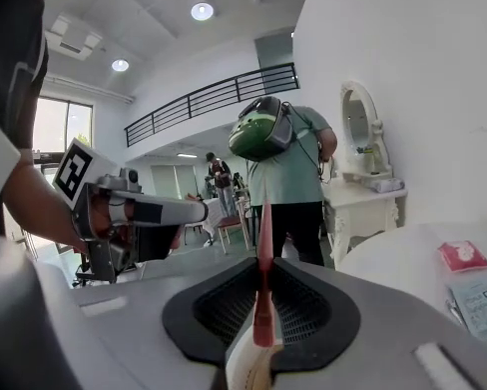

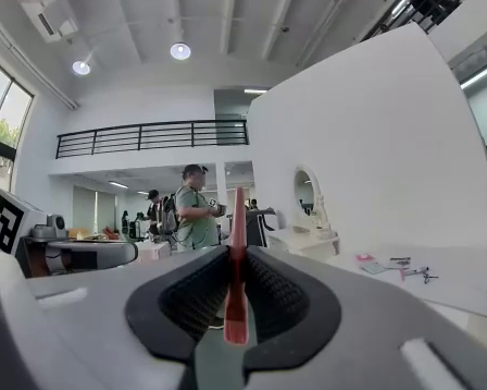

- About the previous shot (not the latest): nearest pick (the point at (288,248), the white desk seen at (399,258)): The white desk seen at (399,258)
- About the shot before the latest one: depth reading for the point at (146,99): 444 cm
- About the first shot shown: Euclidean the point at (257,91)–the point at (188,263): 399 cm
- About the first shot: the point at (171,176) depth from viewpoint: 732 cm
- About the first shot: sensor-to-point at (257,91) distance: 337 cm
